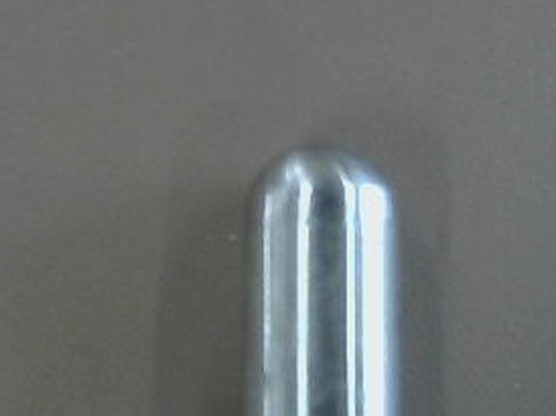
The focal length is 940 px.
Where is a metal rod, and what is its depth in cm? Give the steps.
Location: (323, 323)
Endpoints: (248, 397), (394, 395)
Size in the image = √((394 − 248)² + (397 − 395)²) = 146 px
True size ≈ 2.3 cm
Distance = focal length × true size ÷ size in the image = 940 × 2.3 ÷ 146 = 14.8 cm
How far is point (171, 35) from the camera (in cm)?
16.3
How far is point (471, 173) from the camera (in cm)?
16.4
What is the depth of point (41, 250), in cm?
15.7
